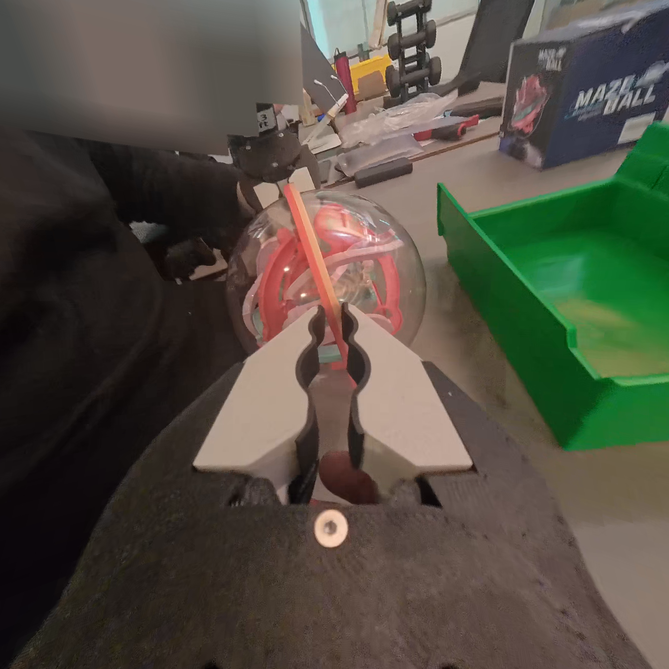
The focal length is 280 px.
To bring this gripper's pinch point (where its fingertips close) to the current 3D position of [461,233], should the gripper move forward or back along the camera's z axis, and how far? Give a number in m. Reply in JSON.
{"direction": "forward", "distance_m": 0.124}

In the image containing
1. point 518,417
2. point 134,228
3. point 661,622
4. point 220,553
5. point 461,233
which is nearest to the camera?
point 220,553

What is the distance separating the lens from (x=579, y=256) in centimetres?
32.0

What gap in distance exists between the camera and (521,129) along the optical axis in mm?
512

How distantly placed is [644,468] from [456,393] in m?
0.199

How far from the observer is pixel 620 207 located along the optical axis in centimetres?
32.0

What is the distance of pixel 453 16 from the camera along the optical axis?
148.20 inches

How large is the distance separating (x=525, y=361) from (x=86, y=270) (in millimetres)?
364

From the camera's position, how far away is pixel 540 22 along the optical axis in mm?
3559

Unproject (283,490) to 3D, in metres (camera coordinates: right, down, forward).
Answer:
(-0.015, 0.046, 0.083)

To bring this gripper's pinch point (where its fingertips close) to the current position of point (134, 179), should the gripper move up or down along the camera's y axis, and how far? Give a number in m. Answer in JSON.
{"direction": "up", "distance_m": 0.191}

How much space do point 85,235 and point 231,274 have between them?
0.163 meters

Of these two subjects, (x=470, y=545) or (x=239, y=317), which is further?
(x=239, y=317)

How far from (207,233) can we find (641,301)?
1.874 feet

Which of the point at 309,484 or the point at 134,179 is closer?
the point at 309,484

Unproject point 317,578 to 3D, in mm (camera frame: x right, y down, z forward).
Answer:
(-3, 38, 44)

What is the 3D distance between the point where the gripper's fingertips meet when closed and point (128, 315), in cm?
21.7

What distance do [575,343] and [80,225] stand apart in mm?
363

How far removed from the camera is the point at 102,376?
22.7 cm

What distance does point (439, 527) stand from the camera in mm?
50

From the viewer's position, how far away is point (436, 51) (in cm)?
394.4

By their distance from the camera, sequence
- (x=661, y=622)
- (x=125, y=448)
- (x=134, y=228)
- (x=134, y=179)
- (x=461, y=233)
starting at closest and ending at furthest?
1. (x=661, y=622)
2. (x=125, y=448)
3. (x=461, y=233)
4. (x=134, y=179)
5. (x=134, y=228)

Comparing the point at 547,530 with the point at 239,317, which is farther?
the point at 239,317

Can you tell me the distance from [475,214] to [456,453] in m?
0.363

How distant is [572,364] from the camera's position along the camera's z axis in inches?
5.88

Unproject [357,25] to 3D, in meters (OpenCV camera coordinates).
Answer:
(0.307, -4.166, 3.781)

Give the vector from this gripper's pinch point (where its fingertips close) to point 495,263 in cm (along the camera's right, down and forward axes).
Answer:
(12.1, -3.9, 6.0)
